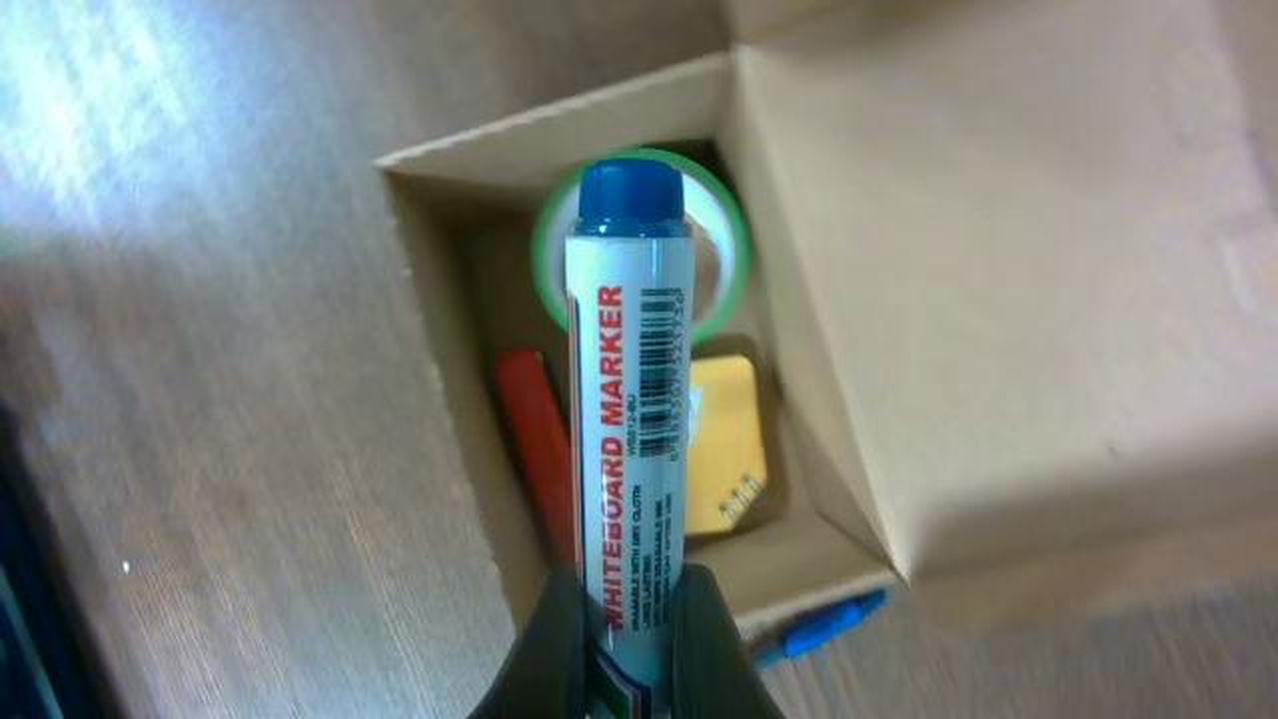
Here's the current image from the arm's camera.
- Length of the blue cap (inches)? Tell me briefly.
- Best guess, 0.5 inches.
- What's the 3D distance the yellow tag at pixel x=725, y=446 to the green tape roll at pixel x=711, y=208 (inches)? Tell me briefly.
- approx 4.3 inches
